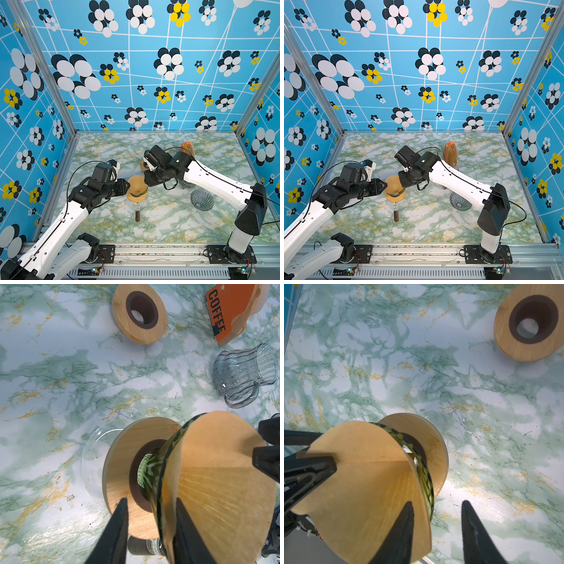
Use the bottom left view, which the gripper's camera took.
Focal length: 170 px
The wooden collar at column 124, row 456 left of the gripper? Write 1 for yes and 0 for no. 1
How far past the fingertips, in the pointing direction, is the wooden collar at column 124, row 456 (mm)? 52 mm.
